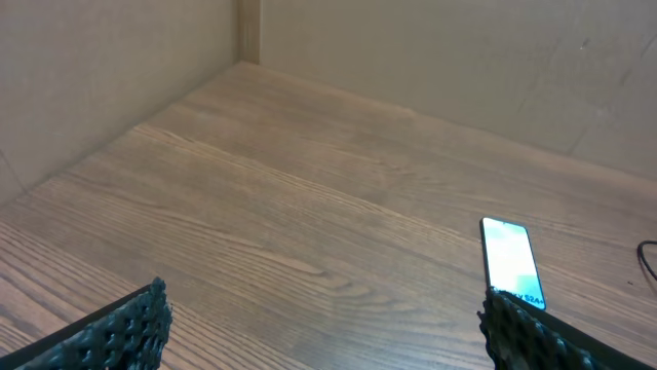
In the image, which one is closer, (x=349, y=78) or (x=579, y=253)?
(x=579, y=253)

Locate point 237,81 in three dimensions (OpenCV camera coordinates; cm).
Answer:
(-23.1, -26.1, 83.6)

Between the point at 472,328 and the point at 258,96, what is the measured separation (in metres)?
0.648

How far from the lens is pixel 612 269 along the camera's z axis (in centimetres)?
52.7

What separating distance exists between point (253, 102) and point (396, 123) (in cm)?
33.7

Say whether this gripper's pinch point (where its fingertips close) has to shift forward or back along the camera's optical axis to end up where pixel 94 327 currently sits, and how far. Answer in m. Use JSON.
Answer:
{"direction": "back", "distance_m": 0.029}

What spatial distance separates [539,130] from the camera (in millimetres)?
765

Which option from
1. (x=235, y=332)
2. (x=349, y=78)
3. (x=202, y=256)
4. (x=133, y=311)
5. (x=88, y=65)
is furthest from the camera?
(x=349, y=78)

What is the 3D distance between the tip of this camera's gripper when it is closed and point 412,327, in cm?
36.7

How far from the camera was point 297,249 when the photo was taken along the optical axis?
48.2 centimetres

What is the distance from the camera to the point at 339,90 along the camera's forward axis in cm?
86.5

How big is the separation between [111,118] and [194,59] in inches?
9.94

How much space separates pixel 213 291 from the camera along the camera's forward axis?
1.375ft

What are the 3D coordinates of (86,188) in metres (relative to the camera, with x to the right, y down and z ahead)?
(-0.380, 0.004, 0.516)

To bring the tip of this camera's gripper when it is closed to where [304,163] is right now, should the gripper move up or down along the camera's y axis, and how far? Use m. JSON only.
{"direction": "up", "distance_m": 0.075}

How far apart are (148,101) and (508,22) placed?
2.456 ft

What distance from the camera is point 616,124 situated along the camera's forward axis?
0.707 metres

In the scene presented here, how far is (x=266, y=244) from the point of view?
0.483 m

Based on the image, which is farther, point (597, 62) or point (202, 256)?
point (597, 62)

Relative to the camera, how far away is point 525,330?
0.077 metres

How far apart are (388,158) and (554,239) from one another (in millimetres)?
322

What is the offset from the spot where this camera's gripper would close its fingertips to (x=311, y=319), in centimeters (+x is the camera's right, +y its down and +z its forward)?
(-2.1, 13.0, 31.3)

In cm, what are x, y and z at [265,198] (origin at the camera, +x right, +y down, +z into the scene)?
(-10.6, 2.1, 55.0)

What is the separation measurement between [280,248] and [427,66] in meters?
0.552

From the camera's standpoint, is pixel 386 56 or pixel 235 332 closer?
pixel 235 332

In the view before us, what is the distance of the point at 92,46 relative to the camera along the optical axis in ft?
1.753

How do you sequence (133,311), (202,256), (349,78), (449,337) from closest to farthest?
(133,311), (449,337), (202,256), (349,78)
